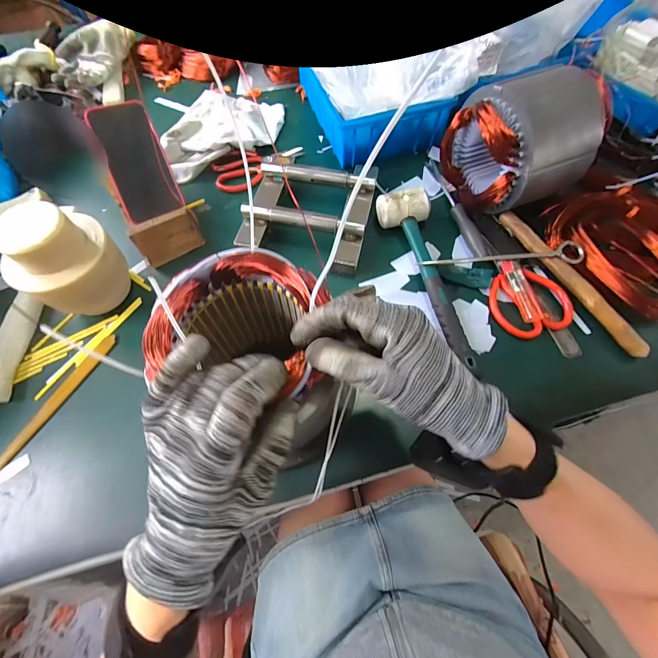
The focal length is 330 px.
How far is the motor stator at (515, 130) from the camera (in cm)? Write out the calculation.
Endpoints: (442, 138), (603, 138)
Real size ≈ 21.8 cm
Apparent size = 603 − 442 = 161 px
Depth = focal length × real size / apparent size = 330 × 21.8 / 161 = 44.7 cm
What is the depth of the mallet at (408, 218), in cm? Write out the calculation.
Endpoints: (418, 188), (474, 374)
Real size ≈ 25.5 cm
Apparent size = √((474 − 418)² + (374 − 188)²) = 194 px
Depth = focal length × real size / apparent size = 330 × 25.5 / 194 = 43.4 cm
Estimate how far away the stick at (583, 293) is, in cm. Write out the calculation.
Endpoints: (504, 213), (646, 357)
Real size ≈ 26.7 cm
Apparent size = √((646 − 504)² + (357 − 213)²) = 202 px
Depth = focal length × real size / apparent size = 330 × 26.7 / 202 = 43.6 cm
